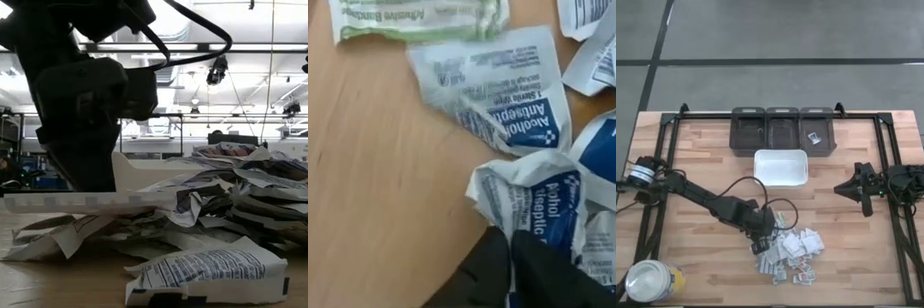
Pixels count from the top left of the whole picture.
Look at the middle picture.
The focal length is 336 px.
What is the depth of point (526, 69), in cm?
10.9
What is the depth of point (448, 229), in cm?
10.6
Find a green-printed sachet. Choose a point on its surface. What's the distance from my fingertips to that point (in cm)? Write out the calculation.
Where the fingertips would meet: pixel (513, 243), depth ≈ 11.0 cm
Green-printed sachet: pixel (417, 14), depth ≈ 10.3 cm
Ahead = object depth - fingertip depth = 10.3 - 11.0 = -0.7 cm
Right of the fingertips ≈ -3.0 cm
Down from the fingertips ≈ -7.2 cm
Total distance = sqrt(ahead^2 + right^2 + down^2) = sqrt((-0.7)^2 + (-3.0)^2 + (-7.2)^2) = 7.8 cm
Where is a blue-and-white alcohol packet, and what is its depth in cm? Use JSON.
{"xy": [537, 203], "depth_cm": 10.4}
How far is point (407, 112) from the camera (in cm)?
10.4
